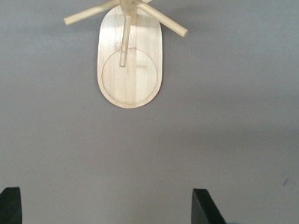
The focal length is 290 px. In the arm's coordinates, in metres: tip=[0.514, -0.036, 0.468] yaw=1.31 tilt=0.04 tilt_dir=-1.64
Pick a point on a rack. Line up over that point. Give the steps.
Rack: at (127, 25)
Spot straight below the gripper: (127, 104)
Error right in the image ≈ 0.006 m
Error up in the image ≈ 0.145 m
Image right, in the arm's axes = (cos(yaw), sin(yaw)) = (cos(1.31), sin(1.31)) = (0.258, 0.966)
Image up, in the arm's axes = (-sin(yaw), cos(yaw)) = (-0.966, 0.258)
Move = error right * image right + error up * image up = 0.006 * (0.258, 0.966) + 0.145 * (-0.966, 0.258) = (-0.139, 0.043) m
Goal = tip + move = (0.514, -0.036) + (-0.139, 0.043) = (0.375, 0.007) m
Distance to move = sqrt((-0.139)^2 + 0.043^2) = 0.145 m
Already lined up (within 0.02 m)? 0.145 >= 0.02, so no
